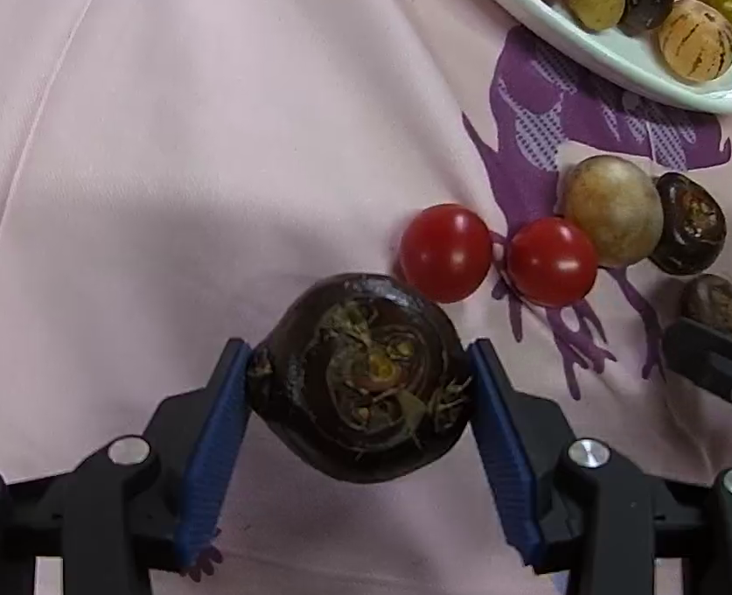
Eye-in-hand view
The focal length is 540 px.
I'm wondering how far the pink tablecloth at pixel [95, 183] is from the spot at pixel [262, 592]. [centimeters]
14.1 cm
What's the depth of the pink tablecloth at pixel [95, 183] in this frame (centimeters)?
15.7 cm
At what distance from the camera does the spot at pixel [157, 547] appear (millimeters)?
69 mm
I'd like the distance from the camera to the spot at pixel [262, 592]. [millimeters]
148 mm
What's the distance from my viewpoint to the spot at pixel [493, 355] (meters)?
0.114 m
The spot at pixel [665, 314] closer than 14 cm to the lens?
no
